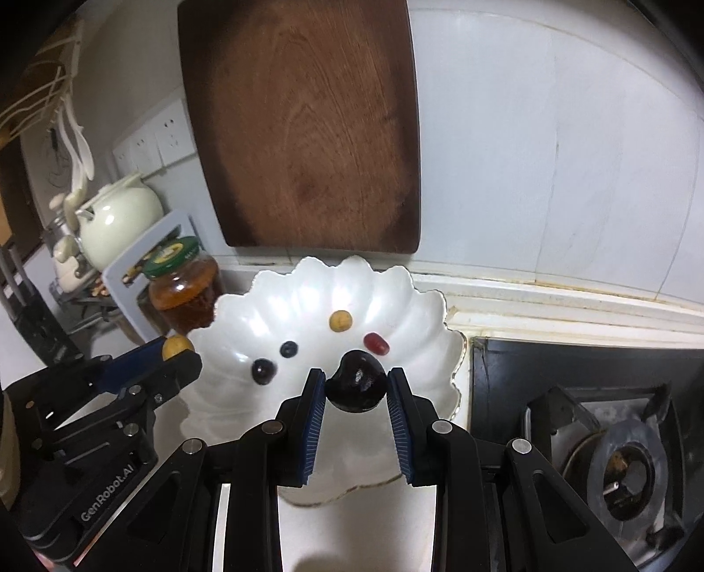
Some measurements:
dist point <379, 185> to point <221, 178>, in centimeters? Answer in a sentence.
Measured point to point, point <379, 185> and point <221, 178> are 20.0 cm apart.
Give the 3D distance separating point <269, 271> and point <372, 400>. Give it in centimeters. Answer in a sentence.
Taking depth into account, point <269, 271> and point <372, 400> are 26.3 cm apart.
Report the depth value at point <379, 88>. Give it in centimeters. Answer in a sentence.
The range from the camera to point <379, 88> is 18.1 cm.
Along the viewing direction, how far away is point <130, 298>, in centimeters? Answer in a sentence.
From where the picture was taken, point <130, 298> is about 26.0 cm away.
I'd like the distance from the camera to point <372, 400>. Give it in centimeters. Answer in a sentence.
Point <372, 400> is at a depth of 11.5 cm.
